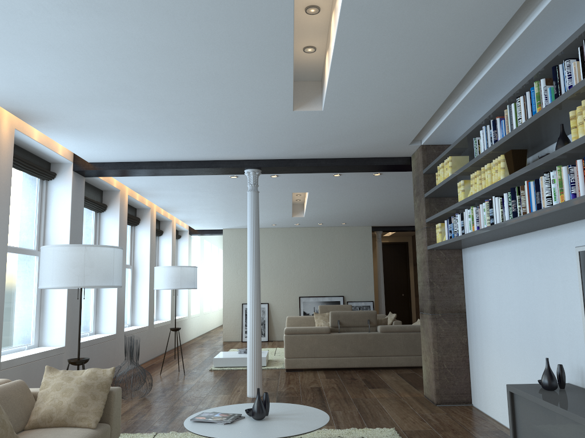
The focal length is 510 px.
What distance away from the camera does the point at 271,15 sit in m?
3.14

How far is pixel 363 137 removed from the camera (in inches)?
224

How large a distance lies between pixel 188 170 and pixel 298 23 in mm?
3272

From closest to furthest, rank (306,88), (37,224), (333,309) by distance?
(306,88)
(37,224)
(333,309)

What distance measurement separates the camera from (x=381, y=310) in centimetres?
1380

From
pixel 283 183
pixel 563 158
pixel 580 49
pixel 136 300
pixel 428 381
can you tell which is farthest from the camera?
pixel 136 300

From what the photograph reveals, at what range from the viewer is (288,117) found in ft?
16.4

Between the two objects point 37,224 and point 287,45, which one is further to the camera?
point 37,224

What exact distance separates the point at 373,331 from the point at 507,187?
5.09 metres

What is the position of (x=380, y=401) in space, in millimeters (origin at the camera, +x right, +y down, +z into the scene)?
(1020, 2130, 5893)

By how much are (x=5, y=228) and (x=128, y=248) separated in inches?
196

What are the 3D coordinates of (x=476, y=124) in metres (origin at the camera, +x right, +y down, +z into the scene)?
(1.55, -0.80, 4.27)

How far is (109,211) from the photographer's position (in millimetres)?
8331

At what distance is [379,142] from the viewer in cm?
593

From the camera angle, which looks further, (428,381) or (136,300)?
(136,300)

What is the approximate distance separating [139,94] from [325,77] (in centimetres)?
161

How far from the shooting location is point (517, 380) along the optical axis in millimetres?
4487

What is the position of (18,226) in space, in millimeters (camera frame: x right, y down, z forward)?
(-3195, 90, 5910)

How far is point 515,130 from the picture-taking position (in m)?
3.54

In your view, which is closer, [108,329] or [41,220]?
[41,220]

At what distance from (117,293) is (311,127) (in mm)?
4672

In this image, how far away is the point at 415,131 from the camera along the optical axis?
217 inches

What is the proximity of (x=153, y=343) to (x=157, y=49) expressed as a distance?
25.8 feet
